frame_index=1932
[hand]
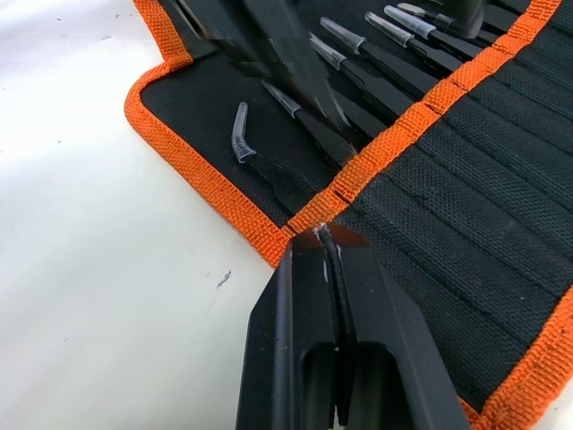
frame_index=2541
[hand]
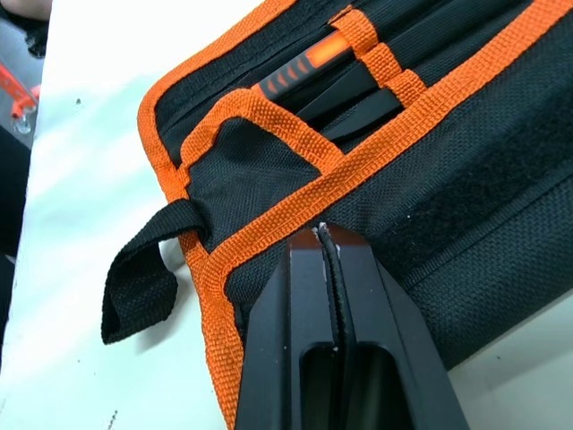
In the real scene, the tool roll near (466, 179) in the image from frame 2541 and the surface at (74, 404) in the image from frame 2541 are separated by 13.8 centimetres, point to point.
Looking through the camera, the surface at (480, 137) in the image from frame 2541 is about 9.0 centimetres away.
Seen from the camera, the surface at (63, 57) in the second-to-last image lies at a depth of 16.1 centimetres.
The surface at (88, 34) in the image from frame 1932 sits 16.6 centimetres from the camera.
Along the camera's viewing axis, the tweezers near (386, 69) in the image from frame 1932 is 13.6 centimetres out.
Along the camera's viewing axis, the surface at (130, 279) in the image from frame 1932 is 11.4 centimetres out.
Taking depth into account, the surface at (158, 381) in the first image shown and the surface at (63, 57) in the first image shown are 15.1 centimetres apart.
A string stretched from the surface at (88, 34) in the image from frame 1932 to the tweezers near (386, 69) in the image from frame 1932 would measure 14.0 centimetres.
